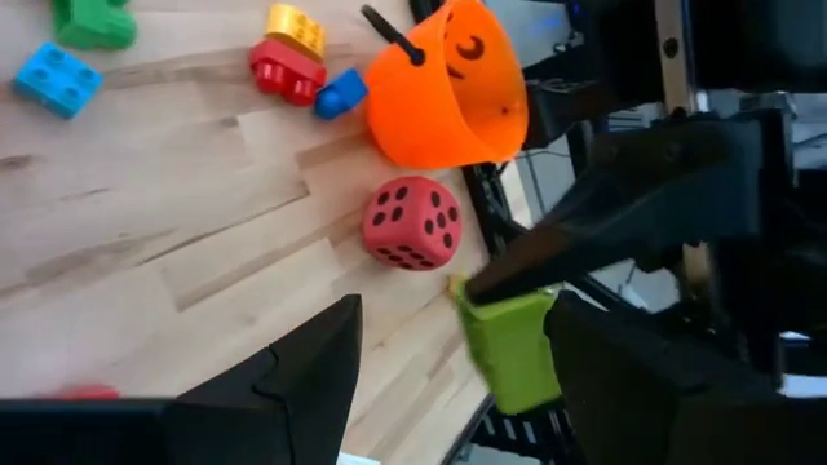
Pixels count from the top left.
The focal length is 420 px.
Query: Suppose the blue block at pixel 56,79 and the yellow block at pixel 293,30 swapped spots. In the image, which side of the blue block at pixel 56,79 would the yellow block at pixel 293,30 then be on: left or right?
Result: Left
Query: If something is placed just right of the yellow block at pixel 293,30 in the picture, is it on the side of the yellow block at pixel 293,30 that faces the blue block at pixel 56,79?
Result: No
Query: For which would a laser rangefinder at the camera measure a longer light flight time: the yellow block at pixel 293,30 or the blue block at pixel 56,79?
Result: The yellow block
